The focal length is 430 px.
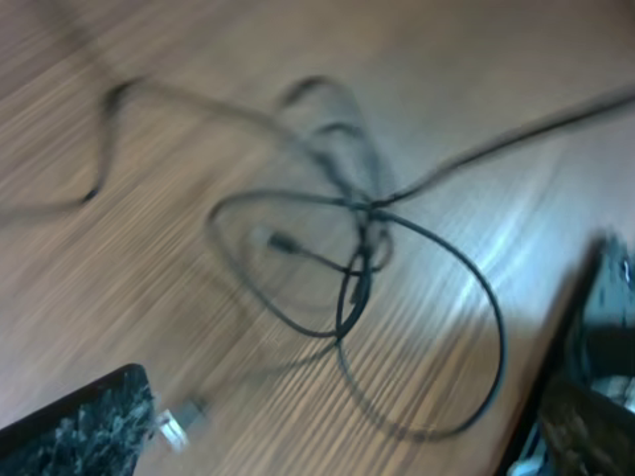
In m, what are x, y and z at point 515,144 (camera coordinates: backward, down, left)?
(-0.472, -0.107, -0.226)

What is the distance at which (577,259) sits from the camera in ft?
1.57

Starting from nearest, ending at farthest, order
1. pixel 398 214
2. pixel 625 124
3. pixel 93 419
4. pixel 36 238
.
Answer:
pixel 93 419
pixel 36 238
pixel 398 214
pixel 625 124

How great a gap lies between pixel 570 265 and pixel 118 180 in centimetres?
46.8

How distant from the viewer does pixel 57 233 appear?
1.008 ft

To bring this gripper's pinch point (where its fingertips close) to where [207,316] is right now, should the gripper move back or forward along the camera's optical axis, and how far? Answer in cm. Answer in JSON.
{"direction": "forward", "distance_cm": 23.5}

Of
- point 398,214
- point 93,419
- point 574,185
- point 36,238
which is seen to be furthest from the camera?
point 574,185

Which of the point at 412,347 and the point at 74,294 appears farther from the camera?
the point at 412,347

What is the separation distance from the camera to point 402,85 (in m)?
0.43

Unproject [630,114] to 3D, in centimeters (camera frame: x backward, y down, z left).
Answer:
(-56.1, -17.3, -43.8)

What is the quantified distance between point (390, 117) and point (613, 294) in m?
0.32

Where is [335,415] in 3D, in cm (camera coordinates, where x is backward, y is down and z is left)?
(-35.0, 14.6, -1.5)

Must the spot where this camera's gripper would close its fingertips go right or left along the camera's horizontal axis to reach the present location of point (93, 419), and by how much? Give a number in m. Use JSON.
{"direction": "left", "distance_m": 0.047}

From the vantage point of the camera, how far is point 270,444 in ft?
1.08

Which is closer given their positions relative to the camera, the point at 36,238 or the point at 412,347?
the point at 36,238

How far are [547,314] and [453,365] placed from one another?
138 mm

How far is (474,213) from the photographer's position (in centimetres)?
43.5

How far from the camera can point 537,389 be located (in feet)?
1.40

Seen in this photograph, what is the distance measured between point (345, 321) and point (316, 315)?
0.03 meters

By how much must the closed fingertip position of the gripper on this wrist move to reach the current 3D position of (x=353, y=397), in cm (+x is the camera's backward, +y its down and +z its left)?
(-26.3, 10.0, -2.4)

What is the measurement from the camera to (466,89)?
1.510 ft

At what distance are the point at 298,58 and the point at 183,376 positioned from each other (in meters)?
0.29

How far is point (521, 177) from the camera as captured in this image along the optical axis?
1.533 ft

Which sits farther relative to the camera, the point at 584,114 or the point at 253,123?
the point at 584,114

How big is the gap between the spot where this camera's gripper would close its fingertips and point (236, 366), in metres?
0.25

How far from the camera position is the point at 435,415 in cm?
38.1
